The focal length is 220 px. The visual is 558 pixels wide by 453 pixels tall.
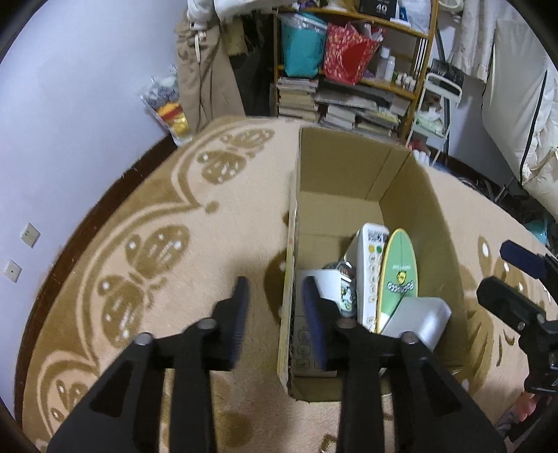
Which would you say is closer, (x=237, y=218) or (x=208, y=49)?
(x=237, y=218)

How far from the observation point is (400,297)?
174 millimetres

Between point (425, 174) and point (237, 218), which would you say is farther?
point (237, 218)

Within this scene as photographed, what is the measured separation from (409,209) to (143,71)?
1212 mm

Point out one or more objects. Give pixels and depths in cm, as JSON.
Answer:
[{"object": "patterned rug", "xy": [130, 232], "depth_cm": 28.7}]

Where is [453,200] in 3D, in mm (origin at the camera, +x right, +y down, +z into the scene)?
(359, -56, 323)

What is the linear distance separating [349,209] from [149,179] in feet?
1.195

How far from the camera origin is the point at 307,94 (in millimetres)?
878

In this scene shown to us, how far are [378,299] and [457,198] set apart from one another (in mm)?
351

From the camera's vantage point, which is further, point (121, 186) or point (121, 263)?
point (121, 186)

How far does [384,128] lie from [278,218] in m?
0.963

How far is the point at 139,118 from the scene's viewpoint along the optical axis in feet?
2.743

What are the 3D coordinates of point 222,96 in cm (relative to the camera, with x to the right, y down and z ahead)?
(-26.0, -64.3, 88.5)

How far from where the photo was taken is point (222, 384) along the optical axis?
0.170m

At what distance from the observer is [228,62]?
754mm

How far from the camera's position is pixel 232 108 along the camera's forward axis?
3.080ft

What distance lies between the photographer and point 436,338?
11.8cm

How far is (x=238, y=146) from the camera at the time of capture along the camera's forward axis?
0.401 m
